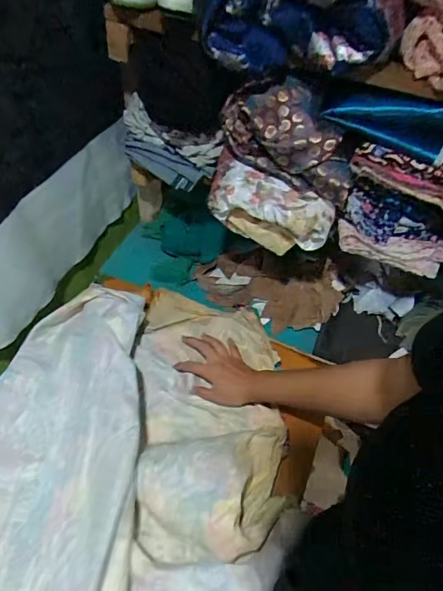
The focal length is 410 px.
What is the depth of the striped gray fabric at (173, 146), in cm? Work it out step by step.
Edge pixels: (122, 116), (218, 159)
Real size ≈ 19.6 cm
Size in the image = √((218 - 122)² + (159 - 116)²) = 105 px
Depth = focal length × real size / size in the image = 410 × 19.6 / 105 = 76.5 cm
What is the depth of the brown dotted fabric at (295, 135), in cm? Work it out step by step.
Edge pixels: (221, 109), (351, 175)
Real size ≈ 22.1 cm
Size in the image = √((351 - 221)² + (175 - 109)²) = 146 px
Depth = focal length × real size / size in the image = 410 × 22.1 / 146 = 62.1 cm
